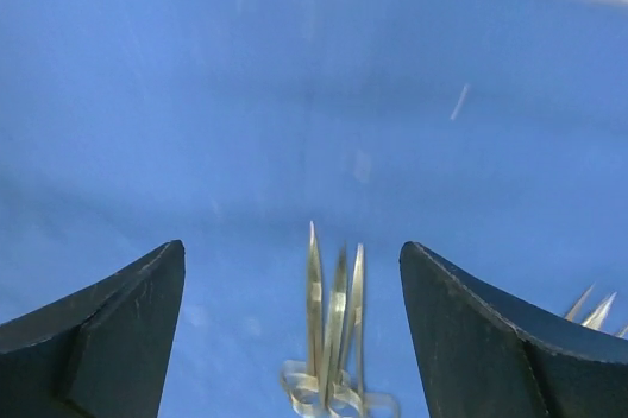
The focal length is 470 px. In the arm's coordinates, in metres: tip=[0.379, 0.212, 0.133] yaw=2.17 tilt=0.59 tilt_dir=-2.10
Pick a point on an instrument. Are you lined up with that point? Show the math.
Instrument: at (319, 386)
Spot straight below the gripper: (352, 162)
Error right in the image ≈ -0.018 m
Error up in the image ≈ -0.167 m
Image right, in the arm's axes = (cos(yaw), sin(yaw)) = (cos(2.17), sin(2.17)) = (-0.564, 0.826)
Image up, in the arm's axes = (-sin(yaw), cos(yaw)) = (-0.826, -0.564)
Move = error right · image right + error up · image up = -0.018 · (-0.564, 0.826) + (-0.167) · (-0.826, -0.564) = (0.148, 0.079) m
Target = tip + move = (0.379, 0.212) + (0.148, 0.079) = (0.527, 0.291) m
Distance to move = √(0.148² + 0.079²) = 0.168 m
Lined up (within 0.02 m)? 0.168 ≥ 0.02, so no
